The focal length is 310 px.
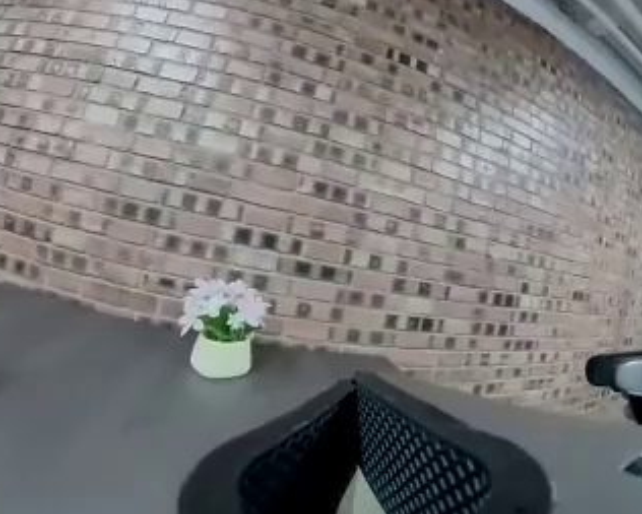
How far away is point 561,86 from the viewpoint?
108.7 centimetres

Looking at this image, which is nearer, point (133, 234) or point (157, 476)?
point (157, 476)

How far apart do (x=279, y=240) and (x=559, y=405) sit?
1.57m

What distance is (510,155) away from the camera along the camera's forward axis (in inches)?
40.80

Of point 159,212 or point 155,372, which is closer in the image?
point 155,372

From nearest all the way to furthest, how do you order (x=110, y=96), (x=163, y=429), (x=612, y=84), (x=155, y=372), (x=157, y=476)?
(x=157, y=476) → (x=163, y=429) → (x=155, y=372) → (x=110, y=96) → (x=612, y=84)

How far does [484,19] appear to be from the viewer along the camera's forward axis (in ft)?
3.20

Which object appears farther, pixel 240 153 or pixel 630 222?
pixel 630 222

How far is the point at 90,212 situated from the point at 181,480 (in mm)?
755

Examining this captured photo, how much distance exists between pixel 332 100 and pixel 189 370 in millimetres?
830

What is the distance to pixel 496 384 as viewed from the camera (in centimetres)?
110.0

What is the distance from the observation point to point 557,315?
1155mm

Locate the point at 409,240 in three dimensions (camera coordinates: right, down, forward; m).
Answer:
(0.286, -0.050, 0.968)

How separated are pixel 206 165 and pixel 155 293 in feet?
1.26

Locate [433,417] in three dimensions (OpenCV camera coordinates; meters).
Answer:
(0.030, 0.045, 0.078)

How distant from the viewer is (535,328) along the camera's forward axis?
3.693 ft

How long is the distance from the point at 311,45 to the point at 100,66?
66.5cm

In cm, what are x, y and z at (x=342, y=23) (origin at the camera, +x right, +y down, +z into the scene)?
(5.4, -78.9, 86.1)

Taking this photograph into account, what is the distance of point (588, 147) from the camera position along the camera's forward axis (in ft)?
3.76

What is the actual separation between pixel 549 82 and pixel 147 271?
1.80 meters

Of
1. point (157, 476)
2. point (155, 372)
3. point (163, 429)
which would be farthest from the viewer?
point (155, 372)

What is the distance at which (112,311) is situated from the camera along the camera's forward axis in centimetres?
79.9

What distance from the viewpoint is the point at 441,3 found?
0.93 meters
